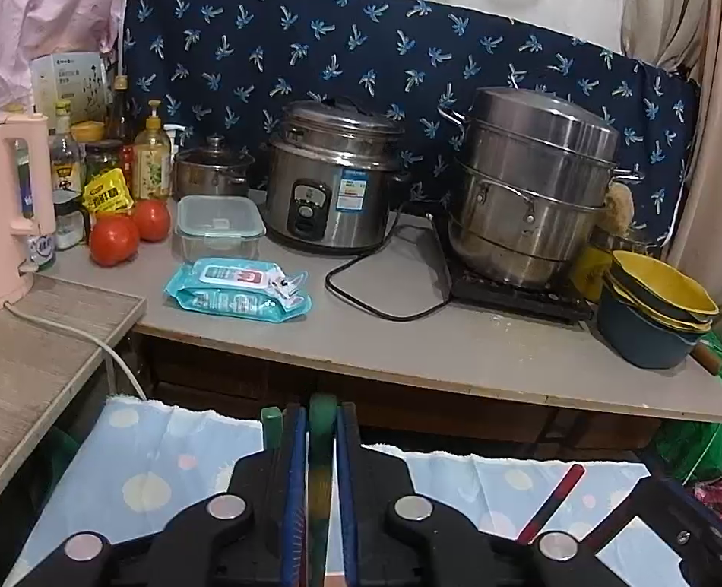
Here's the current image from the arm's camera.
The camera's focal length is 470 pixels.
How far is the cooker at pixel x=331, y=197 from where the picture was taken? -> 31.6 inches
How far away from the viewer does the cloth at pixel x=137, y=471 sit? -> 15.0 inches
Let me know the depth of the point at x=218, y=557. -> 2.6 inches
